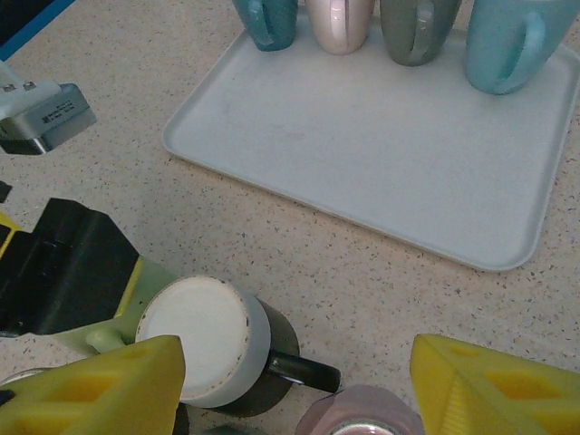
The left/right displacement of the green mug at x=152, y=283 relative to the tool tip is 99 mm to the left.
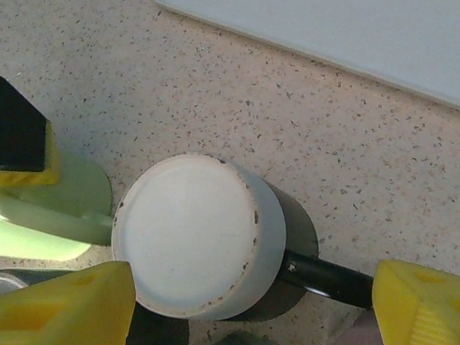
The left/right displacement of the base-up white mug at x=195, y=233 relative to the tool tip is 22 mm to the left.
